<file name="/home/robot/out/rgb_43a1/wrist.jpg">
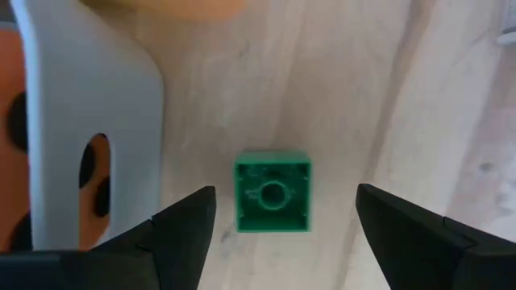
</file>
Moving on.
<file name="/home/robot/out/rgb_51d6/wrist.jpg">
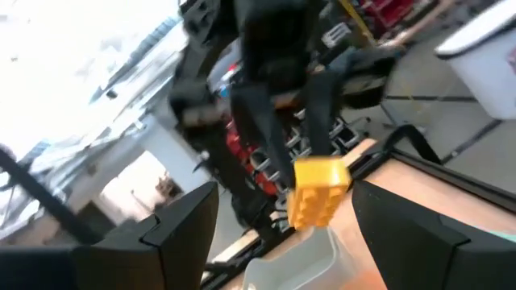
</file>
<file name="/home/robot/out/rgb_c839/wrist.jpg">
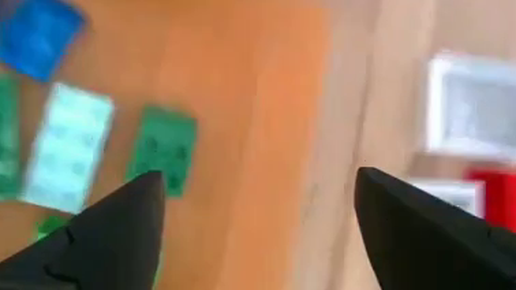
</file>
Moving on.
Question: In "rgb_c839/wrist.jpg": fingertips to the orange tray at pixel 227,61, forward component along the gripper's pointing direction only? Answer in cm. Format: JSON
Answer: {"result_cm": 17.3}

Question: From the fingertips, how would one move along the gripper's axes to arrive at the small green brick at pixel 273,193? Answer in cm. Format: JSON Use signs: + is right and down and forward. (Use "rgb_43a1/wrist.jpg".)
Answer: {"right_cm": -0.5, "down_cm": 0.2, "forward_cm": 0.3}

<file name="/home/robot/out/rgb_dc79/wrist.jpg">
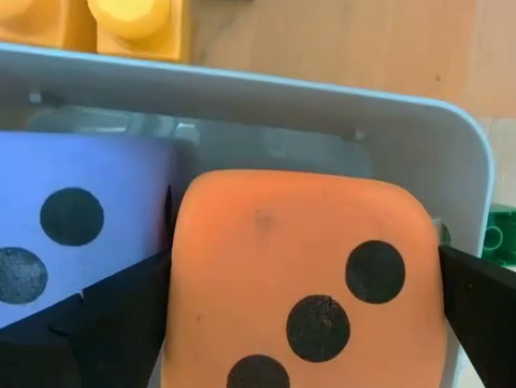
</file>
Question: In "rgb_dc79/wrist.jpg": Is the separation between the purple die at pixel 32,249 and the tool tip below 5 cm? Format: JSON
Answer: {"result": false}

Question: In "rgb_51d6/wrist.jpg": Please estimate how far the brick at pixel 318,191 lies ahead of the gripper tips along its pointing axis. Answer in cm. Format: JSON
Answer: {"result_cm": 4.0}

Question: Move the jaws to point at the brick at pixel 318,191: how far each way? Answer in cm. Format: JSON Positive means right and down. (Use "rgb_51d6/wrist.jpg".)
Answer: {"right_cm": 2.4, "down_cm": 2.3}

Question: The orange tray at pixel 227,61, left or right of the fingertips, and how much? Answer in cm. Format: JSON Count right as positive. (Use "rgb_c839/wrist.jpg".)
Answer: {"right_cm": -0.4}

